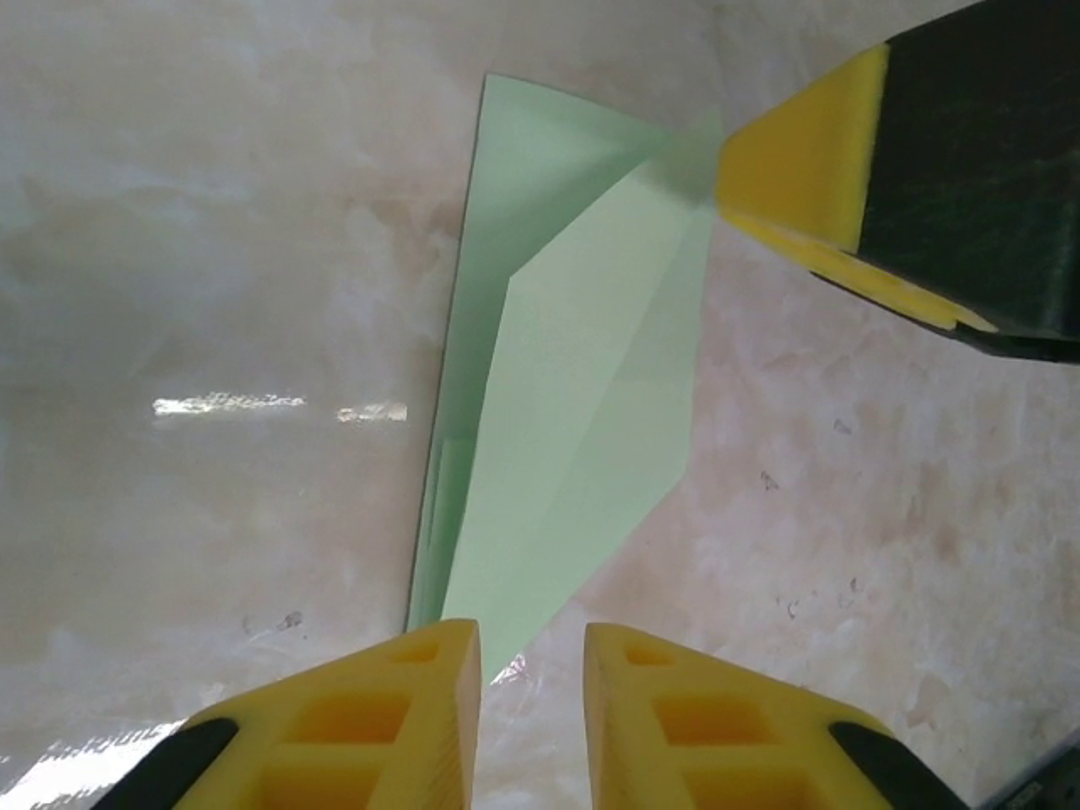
[INFO] true length of the paper: 6.3 inches
[INFO] depth reading for the paper: 7.8 inches
